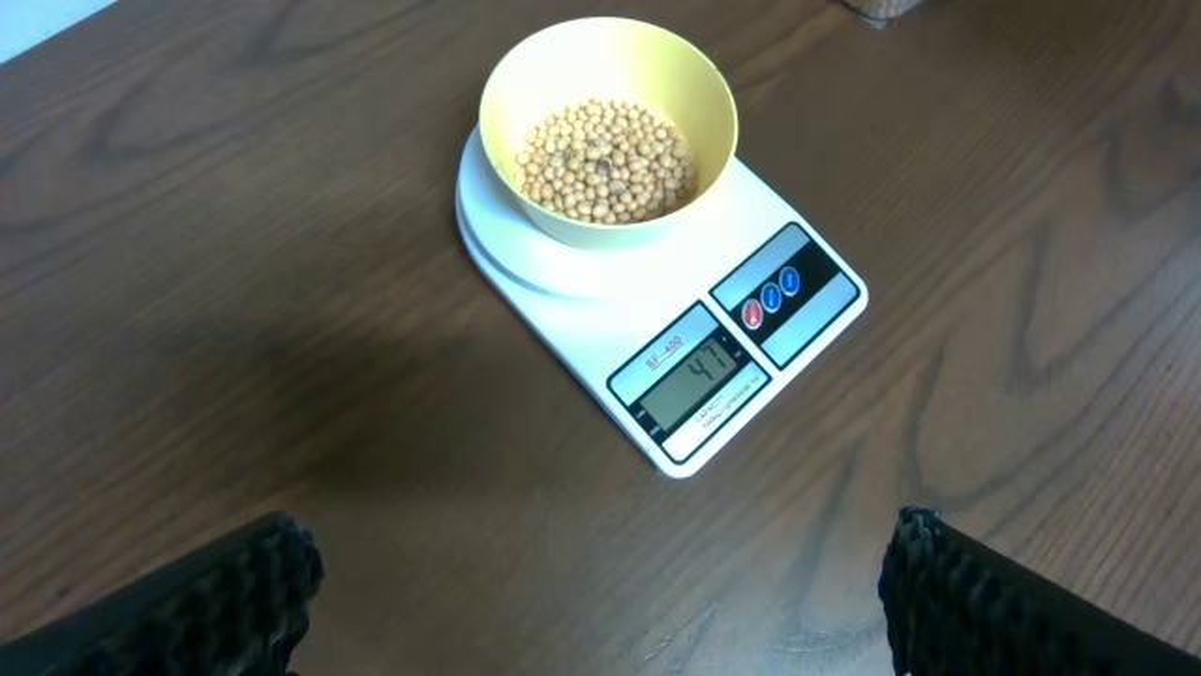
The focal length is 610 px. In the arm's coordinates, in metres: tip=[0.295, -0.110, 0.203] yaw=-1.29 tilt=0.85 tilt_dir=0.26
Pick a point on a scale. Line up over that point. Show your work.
Scale: at (753, 322)
Where the gripper would land: (594, 577)
Offset right in the picture ≈ 0.080 m
Offset up in the picture ≈ 0.123 m
Picture right, in the arm's axes = (cos(yaw), sin(yaw)) = (cos(-1.29), sin(-1.29)) = (0.277, -0.961)
Picture up, in the arm's axes = (-sin(yaw), cos(yaw)) = (0.961, 0.277)
Move = offset right * picture right + offset up * picture up = 0.080 * (0.277, -0.961) + 0.123 * (0.961, 0.277) = (0.140, -0.043) m
Target = tip + move = (0.295, -0.110) + (0.140, -0.043) = (0.435, -0.153) m
Distance to move = sqrt(0.140^2 + (-0.043)^2) = 0.146 m
Already lined up (within 0.02 m)? 0.146 >= 0.02, so no
